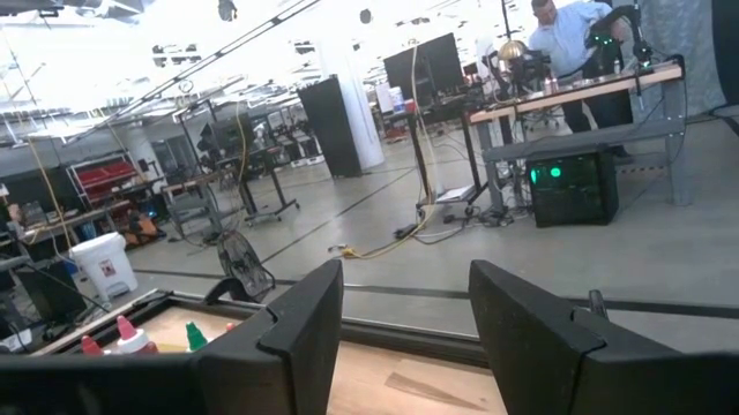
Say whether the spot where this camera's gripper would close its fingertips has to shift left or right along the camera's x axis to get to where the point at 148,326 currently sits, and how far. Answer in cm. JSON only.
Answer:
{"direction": "left", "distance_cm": 41.6}

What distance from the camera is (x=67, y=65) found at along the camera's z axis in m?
4.299

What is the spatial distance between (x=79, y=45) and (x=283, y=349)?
5.780 meters

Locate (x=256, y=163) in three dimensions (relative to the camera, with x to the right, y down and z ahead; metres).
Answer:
(-1.512, -0.612, 4.952)

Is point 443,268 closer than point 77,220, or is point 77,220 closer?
point 443,268

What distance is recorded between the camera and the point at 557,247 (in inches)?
88.34

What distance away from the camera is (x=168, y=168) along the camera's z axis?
4.567 meters

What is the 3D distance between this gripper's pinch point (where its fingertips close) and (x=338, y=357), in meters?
0.361

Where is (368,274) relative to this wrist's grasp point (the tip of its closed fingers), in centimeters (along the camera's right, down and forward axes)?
(-2.9, 43.0, 247.1)

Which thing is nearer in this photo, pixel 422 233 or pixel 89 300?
pixel 422 233

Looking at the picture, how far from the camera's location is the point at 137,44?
15.204 feet

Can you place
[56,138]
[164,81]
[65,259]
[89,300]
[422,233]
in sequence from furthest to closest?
[164,81] → [56,138] → [65,259] → [89,300] → [422,233]

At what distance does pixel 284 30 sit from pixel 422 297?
4.247 metres

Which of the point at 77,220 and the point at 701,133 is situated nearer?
the point at 701,133

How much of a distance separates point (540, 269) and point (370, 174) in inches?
132.66

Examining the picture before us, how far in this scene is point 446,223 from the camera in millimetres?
3101

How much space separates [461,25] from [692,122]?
2.605 metres

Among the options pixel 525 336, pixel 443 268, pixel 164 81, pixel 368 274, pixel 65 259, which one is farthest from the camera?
pixel 164 81

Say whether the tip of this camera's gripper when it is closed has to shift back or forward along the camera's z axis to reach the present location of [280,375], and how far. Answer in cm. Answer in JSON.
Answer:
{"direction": "back", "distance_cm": 5.2}

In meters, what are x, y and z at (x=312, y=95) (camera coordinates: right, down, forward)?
(-0.789, -1.524, 4.999)

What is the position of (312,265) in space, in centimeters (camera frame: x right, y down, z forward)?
(-46.6, 44.3, 296.1)

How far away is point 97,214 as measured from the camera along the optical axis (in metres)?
3.933

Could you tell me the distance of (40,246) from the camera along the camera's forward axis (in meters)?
3.460

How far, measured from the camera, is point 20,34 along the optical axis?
4.042m

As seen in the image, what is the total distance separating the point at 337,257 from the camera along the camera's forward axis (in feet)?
9.944

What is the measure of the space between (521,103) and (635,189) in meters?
1.400

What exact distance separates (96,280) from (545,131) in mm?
4240
